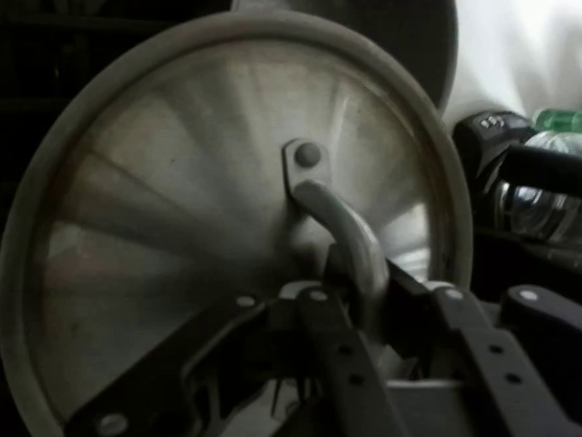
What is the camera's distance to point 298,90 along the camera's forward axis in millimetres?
170

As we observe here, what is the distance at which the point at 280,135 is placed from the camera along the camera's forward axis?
0.167 metres

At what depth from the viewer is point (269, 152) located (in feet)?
0.545

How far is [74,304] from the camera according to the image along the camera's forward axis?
6.06 inches

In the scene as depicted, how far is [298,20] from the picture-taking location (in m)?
0.165

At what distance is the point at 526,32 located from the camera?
0.626 m

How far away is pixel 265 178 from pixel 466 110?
1.632 feet

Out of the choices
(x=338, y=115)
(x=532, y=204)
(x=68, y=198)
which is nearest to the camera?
(x=68, y=198)

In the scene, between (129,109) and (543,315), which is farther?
(129,109)

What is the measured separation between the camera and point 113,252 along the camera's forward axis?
156 mm

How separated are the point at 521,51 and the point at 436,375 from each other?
2.066ft

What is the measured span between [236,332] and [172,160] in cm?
7.1

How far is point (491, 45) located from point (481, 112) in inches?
3.13

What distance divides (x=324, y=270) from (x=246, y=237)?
0.028 metres

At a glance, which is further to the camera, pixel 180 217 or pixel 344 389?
pixel 180 217

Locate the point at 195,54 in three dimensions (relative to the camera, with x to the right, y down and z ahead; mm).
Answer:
(-32, -54, 158)

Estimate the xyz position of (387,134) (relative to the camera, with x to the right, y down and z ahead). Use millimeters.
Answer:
(37, -33, 190)

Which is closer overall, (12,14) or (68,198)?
(68,198)

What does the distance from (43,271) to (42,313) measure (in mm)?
13

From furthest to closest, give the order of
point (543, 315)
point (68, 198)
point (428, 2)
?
point (428, 2) > point (68, 198) > point (543, 315)

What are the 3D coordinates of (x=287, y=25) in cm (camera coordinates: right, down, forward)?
(-0.1, -6.5, 16.4)

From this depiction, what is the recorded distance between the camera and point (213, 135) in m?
0.162

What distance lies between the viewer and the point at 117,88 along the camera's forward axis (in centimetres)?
15.2
